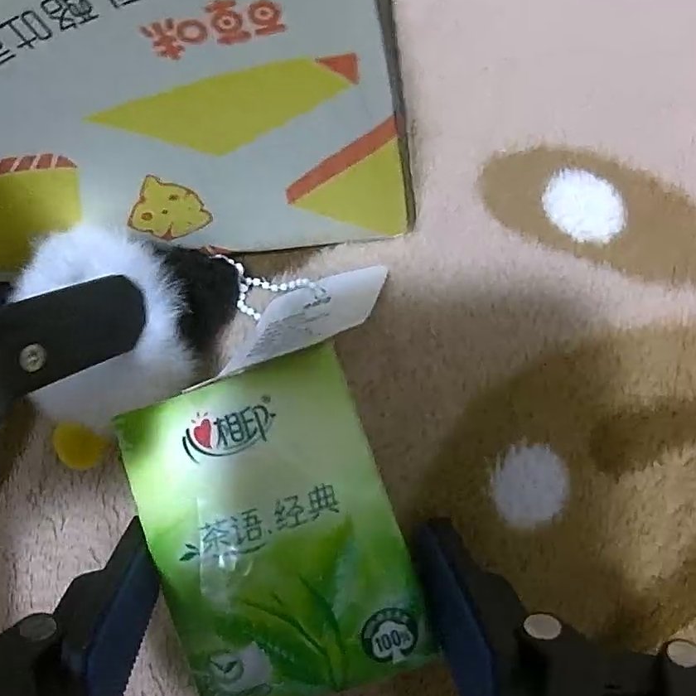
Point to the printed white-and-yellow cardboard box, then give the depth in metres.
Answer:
(160, 95), 0.088m
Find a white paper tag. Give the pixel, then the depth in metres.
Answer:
(309, 323), 0.128m
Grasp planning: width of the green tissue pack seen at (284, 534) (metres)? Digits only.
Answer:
0.050
